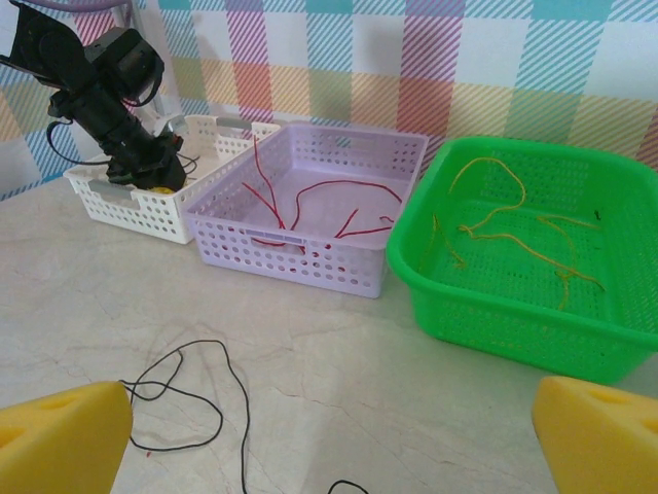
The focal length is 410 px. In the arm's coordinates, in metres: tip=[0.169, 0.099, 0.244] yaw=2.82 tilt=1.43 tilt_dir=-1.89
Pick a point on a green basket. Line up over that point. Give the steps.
Green basket: at (497, 304)
Going straight down, the gripper lands: below the image
Gap right in the image ~ 0.131 m
Gap up in the image ~ 0.181 m
Image right, in the arm's axes = (cos(yaw), sin(yaw)) = (cos(2.82), sin(2.82)) = (-0.949, 0.316)
Image up, in the arm's axes = (-sin(yaw), cos(yaw)) = (-0.316, -0.949)
Move = gap right * image right + gap up * image up = 0.131 * (-0.949, 0.316) + 0.181 * (-0.316, -0.949) = (-0.182, -0.130) m
New position = tip + move = (0.169, 0.099) + (-0.182, -0.130) = (-0.013, -0.031) m
Length of the move = sqrt((-0.182)**2 + (-0.130)**2) = 0.224 m
Lined up before the move (within 0.02 m)? 0.224 >= 0.02, so no
